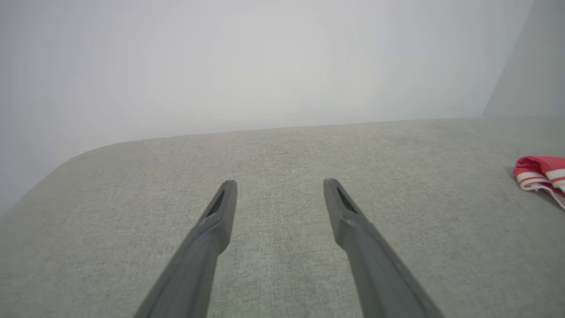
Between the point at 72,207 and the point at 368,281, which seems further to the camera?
the point at 72,207

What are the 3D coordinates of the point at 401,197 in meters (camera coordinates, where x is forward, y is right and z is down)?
(0.225, 0.125, 0.048)

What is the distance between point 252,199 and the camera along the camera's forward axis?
9.23 inches

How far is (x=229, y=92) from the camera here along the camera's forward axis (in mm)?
514

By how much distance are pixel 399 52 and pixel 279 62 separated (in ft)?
0.952

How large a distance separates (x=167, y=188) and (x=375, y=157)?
26.7 cm

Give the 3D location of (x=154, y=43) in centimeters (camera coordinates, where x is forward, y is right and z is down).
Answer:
(43.7, -25.6, -21.8)

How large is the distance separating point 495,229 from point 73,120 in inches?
29.98

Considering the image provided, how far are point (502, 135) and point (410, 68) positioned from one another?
27.7cm

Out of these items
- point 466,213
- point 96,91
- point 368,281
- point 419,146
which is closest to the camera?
point 368,281

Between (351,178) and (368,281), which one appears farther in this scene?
(351,178)

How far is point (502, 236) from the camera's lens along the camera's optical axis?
0.183 m

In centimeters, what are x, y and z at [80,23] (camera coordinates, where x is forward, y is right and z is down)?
(39.5, -38.0, -24.3)

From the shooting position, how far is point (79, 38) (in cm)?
41.0

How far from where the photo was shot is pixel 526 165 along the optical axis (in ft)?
0.755

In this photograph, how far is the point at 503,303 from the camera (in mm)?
143

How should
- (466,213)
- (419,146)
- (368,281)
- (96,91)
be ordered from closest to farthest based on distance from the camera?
(368,281)
(466,213)
(419,146)
(96,91)

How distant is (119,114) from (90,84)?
81 millimetres

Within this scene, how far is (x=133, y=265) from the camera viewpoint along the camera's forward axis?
0.180m

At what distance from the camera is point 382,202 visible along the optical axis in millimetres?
222

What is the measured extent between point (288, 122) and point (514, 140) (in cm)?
42.8

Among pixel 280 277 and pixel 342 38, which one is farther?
pixel 342 38

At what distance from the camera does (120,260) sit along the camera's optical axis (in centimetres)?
18.4
